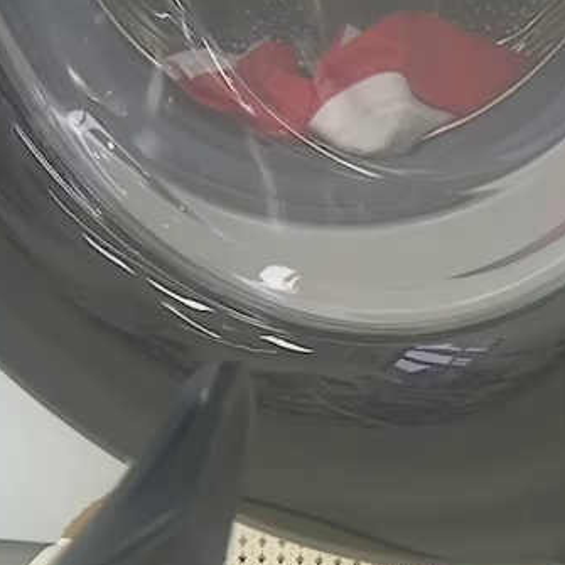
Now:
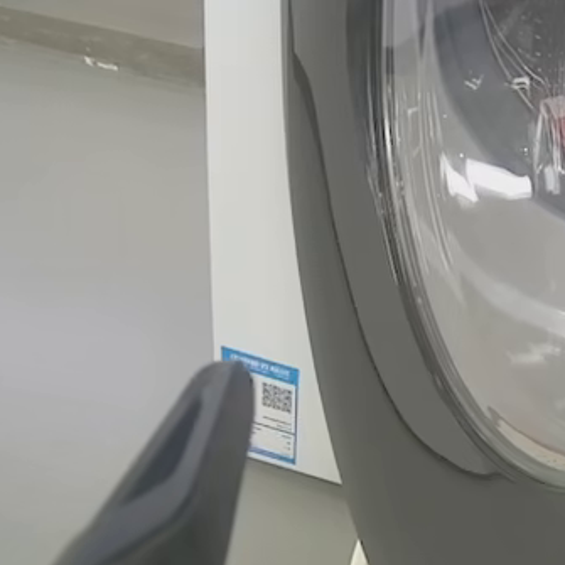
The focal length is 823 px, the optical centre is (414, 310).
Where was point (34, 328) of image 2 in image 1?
out of view
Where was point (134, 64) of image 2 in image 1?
out of view
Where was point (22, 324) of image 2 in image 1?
out of view
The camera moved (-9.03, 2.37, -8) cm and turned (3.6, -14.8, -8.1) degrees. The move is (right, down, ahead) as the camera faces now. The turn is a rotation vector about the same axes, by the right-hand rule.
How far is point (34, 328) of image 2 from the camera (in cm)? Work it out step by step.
Same point in image 1: out of view, so can't triangulate
Depth ≈ 89.7 cm
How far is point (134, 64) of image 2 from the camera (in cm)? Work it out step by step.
Same point in image 1: out of view, so can't triangulate
Depth ≈ 141.2 cm
